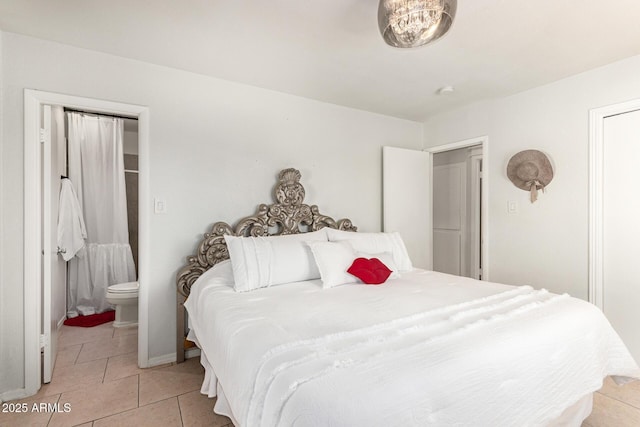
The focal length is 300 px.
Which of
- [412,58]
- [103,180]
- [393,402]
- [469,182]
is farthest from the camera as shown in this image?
[469,182]

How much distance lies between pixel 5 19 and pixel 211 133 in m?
1.35

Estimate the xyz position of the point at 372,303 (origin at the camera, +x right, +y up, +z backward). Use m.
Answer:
(0.31, -0.53, -1.79)

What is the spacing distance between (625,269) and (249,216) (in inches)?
123

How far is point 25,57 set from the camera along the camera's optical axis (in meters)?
2.05

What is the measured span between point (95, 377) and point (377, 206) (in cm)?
303

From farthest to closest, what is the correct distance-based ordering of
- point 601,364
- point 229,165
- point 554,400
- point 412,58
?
point 229,165 > point 412,58 > point 601,364 > point 554,400

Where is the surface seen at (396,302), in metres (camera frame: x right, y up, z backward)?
(0.45, -0.52, -1.79)

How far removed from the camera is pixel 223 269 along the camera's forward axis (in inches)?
92.0

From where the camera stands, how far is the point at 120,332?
3.16 meters

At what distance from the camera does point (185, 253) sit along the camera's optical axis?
101 inches

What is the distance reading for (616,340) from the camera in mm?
1696

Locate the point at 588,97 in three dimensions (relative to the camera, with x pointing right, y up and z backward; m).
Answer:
(2.24, 0.97, -2.54)

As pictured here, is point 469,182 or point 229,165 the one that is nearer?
point 229,165

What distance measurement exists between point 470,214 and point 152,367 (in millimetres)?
4378

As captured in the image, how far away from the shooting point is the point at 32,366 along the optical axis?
6.79 feet

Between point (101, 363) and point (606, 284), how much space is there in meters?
4.17

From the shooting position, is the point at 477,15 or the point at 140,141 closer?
the point at 477,15

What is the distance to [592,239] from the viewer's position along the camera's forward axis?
99.2 inches

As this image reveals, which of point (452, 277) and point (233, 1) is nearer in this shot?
point (233, 1)

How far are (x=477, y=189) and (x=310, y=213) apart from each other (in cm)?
283

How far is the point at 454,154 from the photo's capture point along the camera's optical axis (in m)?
4.84

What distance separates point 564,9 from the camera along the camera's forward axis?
174 centimetres
